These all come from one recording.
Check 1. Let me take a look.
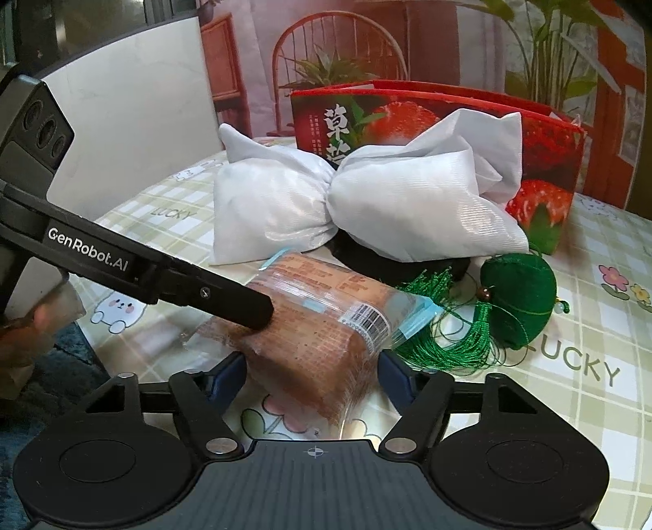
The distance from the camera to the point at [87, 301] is 26.4 cm.
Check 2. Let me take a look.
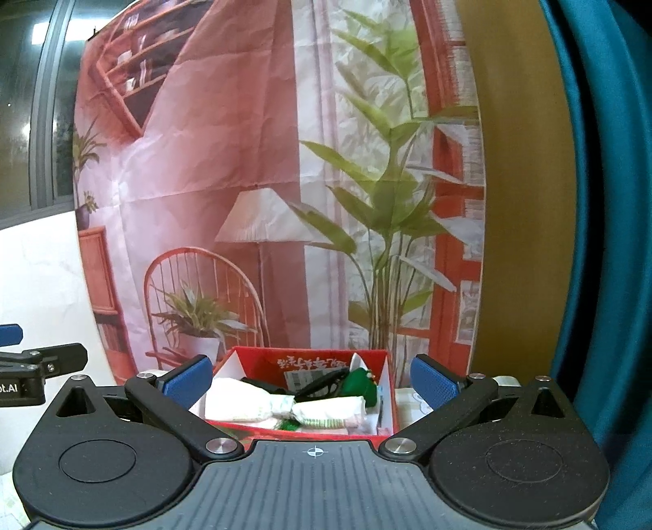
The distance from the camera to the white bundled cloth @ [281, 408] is 42.6 cm.
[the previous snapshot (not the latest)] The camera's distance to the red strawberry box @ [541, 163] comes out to 19.0 cm.
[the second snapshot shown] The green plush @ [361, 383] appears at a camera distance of 44.4 cm.
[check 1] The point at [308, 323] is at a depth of 13.8 cm.
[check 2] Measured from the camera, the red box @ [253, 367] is 60.8 cm away.
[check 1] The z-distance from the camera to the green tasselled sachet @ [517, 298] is 15.5 cm.
